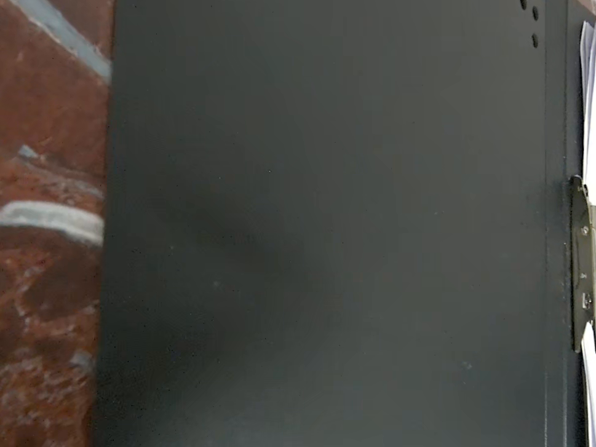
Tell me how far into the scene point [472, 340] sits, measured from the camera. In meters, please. Around 0.190 m.
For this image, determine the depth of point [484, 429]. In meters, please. Around 0.193 m.
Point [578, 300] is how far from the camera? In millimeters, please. Around 252 mm.
